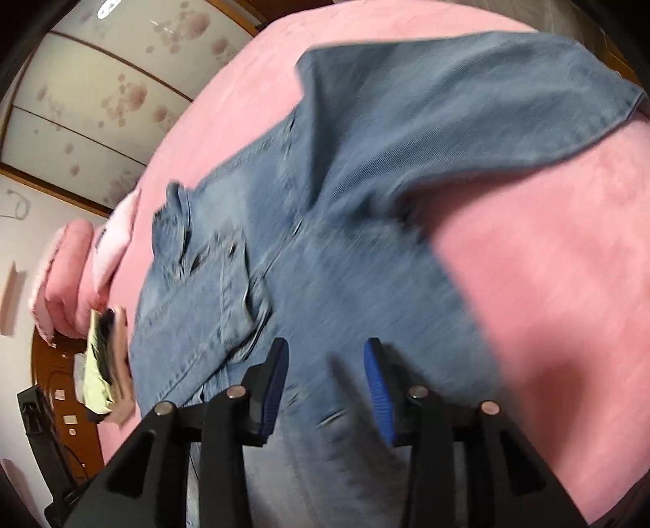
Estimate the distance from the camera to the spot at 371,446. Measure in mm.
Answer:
113 mm
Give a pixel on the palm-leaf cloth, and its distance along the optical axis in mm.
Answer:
not in this picture
